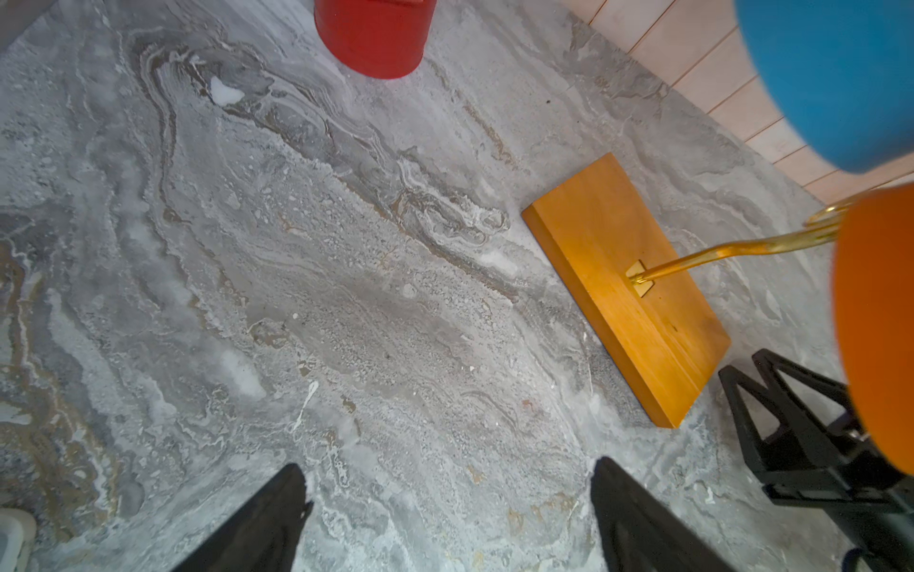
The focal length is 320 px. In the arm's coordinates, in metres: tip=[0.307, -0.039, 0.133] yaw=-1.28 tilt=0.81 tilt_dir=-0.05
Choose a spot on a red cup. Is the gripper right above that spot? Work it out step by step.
Red cup: at (372, 32)
Spot straight below the gripper: (380, 434)
Offset right in the image ≈ -0.026 m
Offset up in the image ≈ 0.257 m
Image right, in the arm's axes = (cos(yaw), sin(yaw)) = (cos(-1.28), sin(-1.28)) = (0.287, -0.958)
Image up, in the arm's axes = (-sin(yaw), cos(yaw)) = (0.958, 0.287)
Move = offset right · image right + offset up · image up = -0.026 · (0.287, -0.958) + 0.257 · (0.958, 0.287) = (0.239, 0.099) m
Target = tip + move = (0.307, -0.039) + (0.239, 0.099) = (0.546, 0.060) m
Length of the move = √(0.239² + 0.099²) = 0.259 m
Lined up (within 0.02 m)? 0.259 ≥ 0.02, so no
